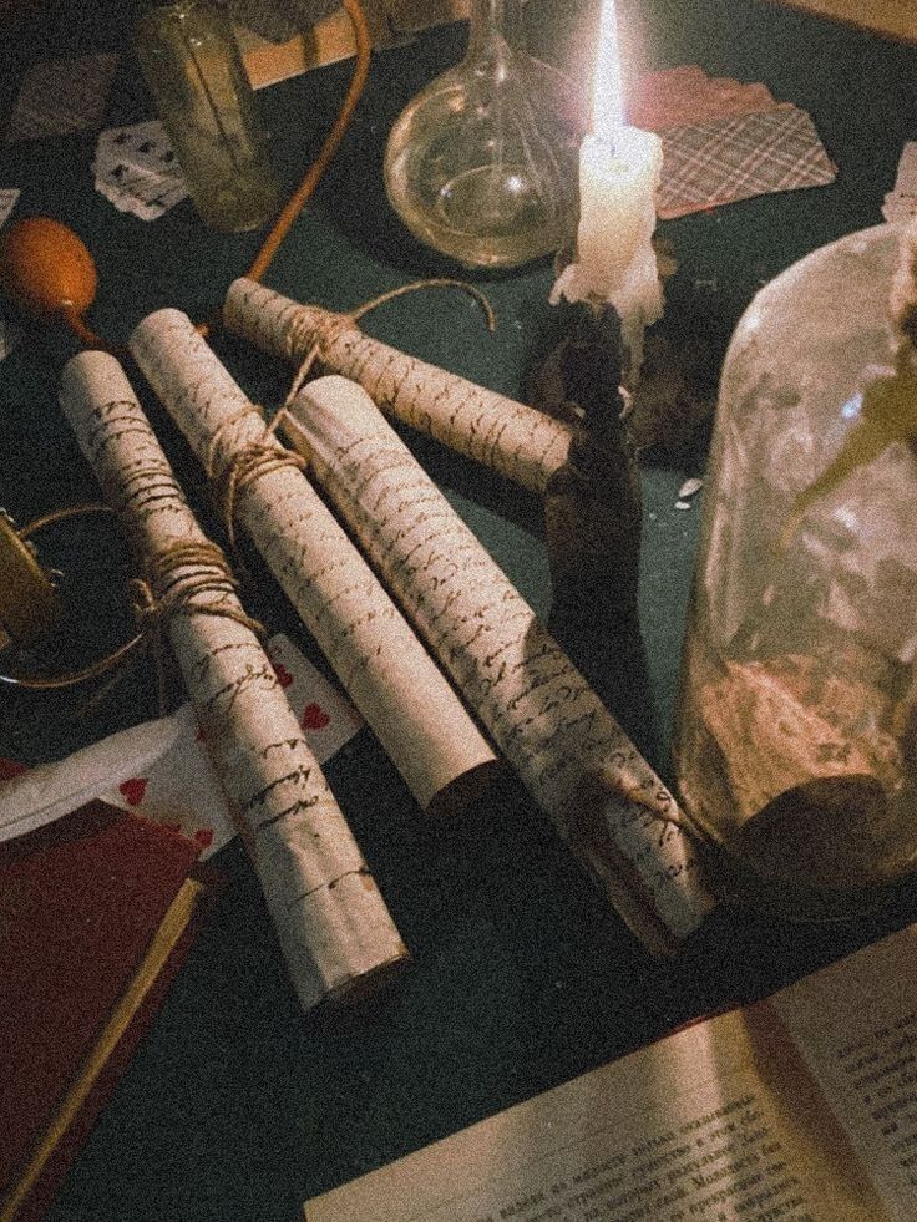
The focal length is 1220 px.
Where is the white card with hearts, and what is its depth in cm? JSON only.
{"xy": [192, 766], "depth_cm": 41.4}
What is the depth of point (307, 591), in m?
0.415
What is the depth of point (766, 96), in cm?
61.4
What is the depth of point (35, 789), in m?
0.374
